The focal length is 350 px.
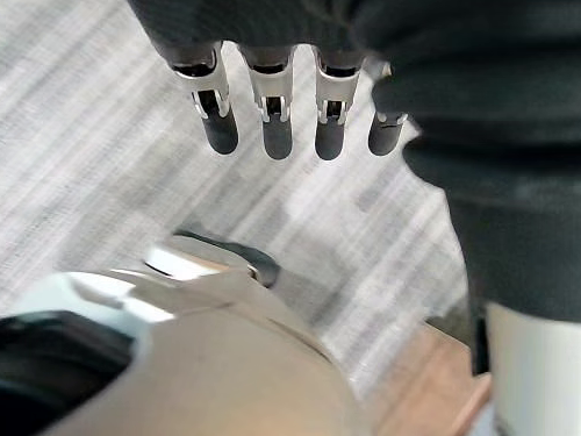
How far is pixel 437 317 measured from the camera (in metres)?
0.651

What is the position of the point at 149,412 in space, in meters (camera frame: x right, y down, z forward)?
(-0.044, 0.060, 0.114)

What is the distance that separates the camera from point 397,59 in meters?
0.064

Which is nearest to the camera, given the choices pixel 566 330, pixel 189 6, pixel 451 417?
pixel 566 330

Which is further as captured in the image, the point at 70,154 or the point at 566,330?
the point at 70,154

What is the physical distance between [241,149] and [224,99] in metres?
0.429

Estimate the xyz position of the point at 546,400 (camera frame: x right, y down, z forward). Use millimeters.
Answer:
(51, 36, 67)

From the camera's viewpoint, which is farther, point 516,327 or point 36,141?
point 36,141

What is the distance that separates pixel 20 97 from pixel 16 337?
0.536 meters

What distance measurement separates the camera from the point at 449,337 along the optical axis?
1.957ft

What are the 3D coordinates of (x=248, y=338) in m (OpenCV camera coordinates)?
(-0.020, 0.059, 0.175)

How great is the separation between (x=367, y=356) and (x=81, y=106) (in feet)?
2.023

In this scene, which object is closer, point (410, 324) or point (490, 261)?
point (490, 261)

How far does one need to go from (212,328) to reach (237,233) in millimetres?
415

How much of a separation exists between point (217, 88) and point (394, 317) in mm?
586

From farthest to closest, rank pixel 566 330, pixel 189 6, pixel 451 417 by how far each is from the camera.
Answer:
pixel 451 417 → pixel 189 6 → pixel 566 330

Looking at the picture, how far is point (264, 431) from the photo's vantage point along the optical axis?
0.416 feet

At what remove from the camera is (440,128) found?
0.063 meters

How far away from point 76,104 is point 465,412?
2.371 feet

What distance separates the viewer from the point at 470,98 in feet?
0.175

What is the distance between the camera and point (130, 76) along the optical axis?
0.546m

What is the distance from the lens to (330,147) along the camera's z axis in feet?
0.620

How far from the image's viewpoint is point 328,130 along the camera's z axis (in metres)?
0.178
